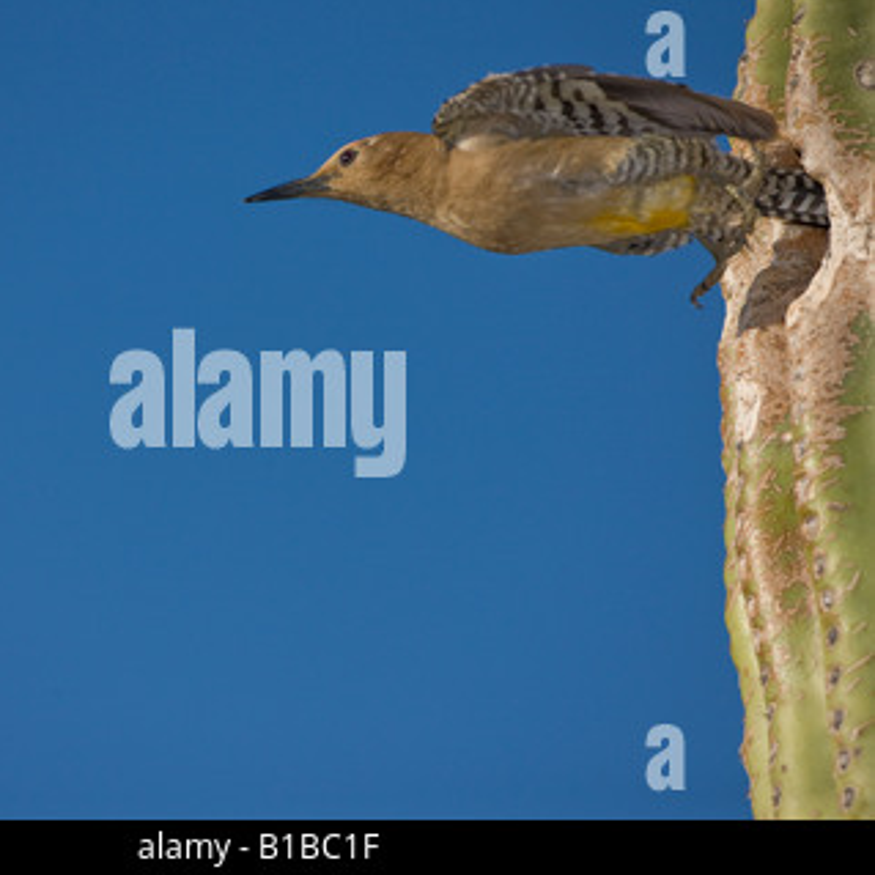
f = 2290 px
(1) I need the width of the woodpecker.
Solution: 6.9 cm
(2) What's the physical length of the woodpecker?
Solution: 21.5 cm
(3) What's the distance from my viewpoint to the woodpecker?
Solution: 86.4 cm
